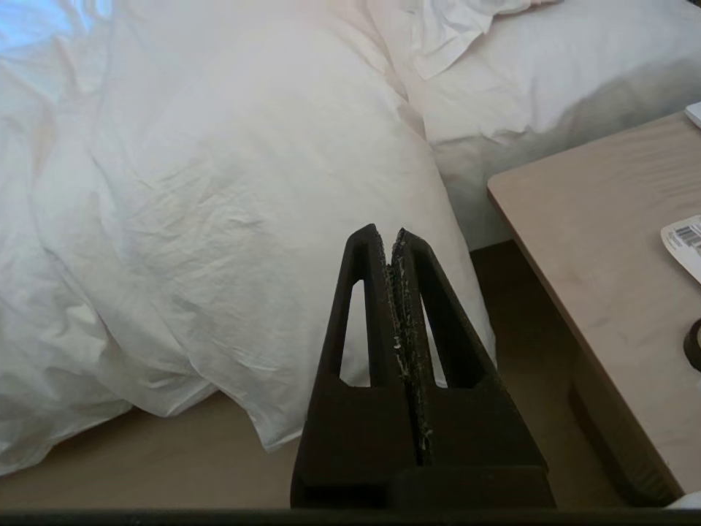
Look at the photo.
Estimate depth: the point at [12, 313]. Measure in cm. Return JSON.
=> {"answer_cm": 60.9}
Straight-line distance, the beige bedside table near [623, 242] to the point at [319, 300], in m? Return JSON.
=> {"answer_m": 0.335}
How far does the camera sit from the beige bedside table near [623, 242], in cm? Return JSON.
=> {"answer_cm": 48.8}
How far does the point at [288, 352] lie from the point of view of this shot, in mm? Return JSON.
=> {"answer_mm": 605}
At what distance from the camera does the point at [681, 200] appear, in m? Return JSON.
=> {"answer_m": 0.501}
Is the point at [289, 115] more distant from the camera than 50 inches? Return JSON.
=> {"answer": false}
